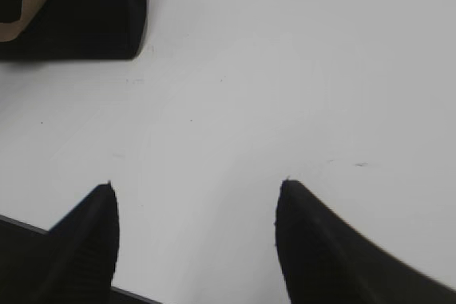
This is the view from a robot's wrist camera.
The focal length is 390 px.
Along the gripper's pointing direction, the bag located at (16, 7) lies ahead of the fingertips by 32.3 centimeters.
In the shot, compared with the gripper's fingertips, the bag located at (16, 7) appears higher.
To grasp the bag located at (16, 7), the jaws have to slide left.
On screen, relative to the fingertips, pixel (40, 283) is lower.
